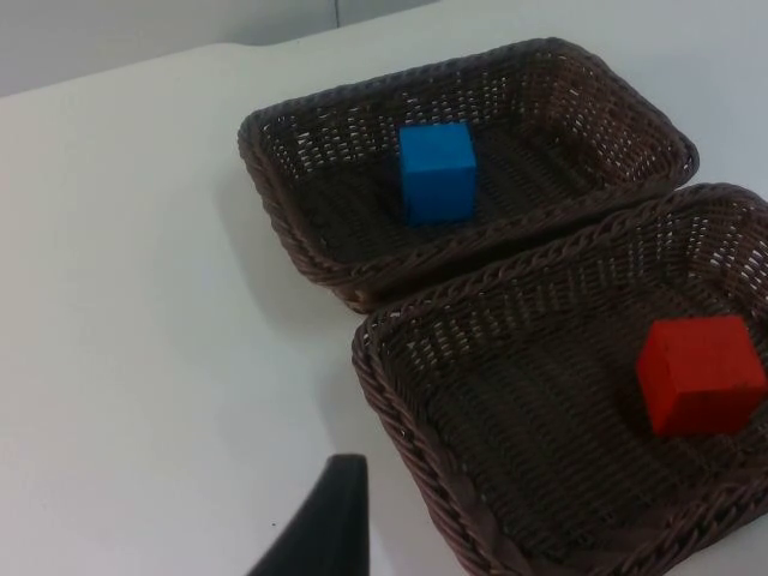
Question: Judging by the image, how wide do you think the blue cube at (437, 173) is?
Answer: The real-world width of the blue cube at (437, 173) is close to 5.1 cm.

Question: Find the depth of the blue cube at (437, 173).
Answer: The distance between the lens and the blue cube at (437, 173) is 50.5 cm.

